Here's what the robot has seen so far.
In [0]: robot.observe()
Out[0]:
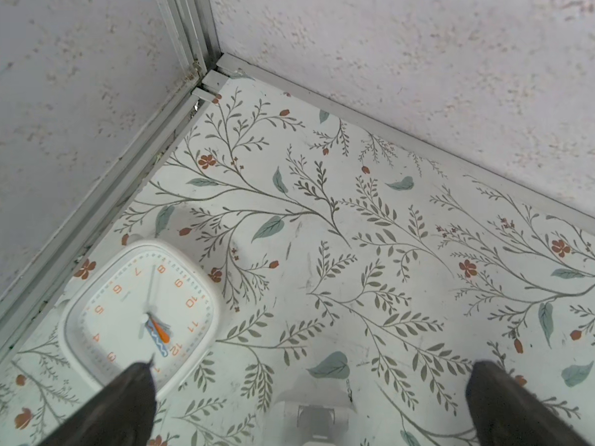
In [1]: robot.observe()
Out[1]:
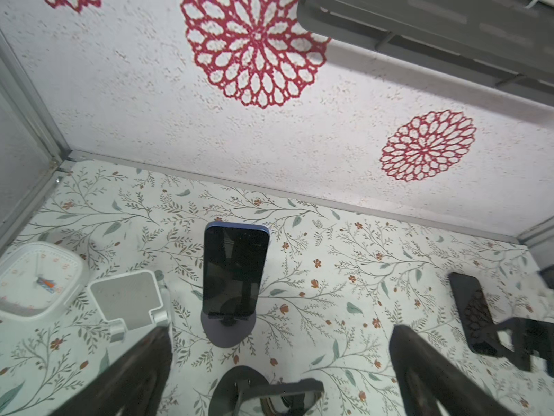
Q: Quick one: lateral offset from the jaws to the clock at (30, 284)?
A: 341 mm left
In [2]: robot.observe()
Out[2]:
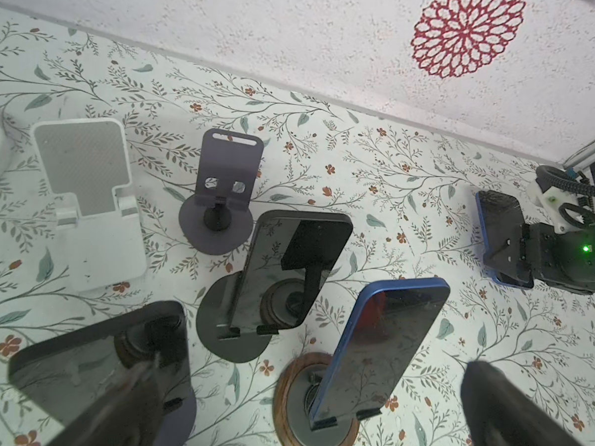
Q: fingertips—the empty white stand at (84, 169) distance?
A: 289 mm
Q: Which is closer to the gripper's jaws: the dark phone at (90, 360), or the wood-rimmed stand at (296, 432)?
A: The dark phone
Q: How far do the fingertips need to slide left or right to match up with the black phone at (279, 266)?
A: 31 mm left
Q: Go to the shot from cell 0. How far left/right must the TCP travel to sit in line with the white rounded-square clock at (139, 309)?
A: 127 mm left
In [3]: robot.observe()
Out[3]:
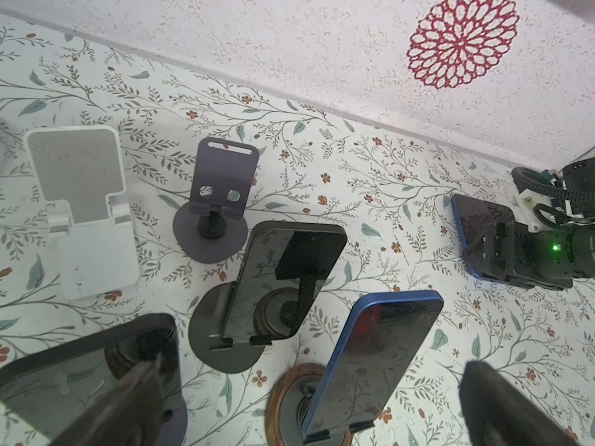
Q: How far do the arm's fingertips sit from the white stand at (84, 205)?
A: 299 mm
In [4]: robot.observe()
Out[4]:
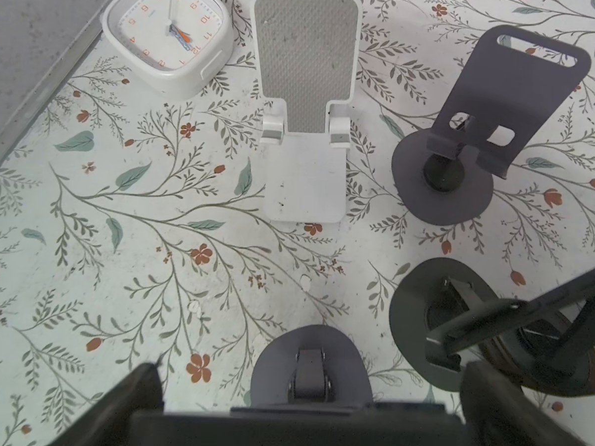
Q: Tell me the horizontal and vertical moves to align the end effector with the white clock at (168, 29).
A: 130 mm left, then 74 mm up
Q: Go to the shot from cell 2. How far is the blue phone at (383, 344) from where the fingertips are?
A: 157 mm
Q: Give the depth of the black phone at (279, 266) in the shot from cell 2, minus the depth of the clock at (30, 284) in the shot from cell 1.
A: -59 mm
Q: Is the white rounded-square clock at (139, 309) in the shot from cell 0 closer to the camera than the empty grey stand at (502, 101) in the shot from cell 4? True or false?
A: False
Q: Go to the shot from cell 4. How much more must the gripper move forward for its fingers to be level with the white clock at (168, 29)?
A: 252 mm
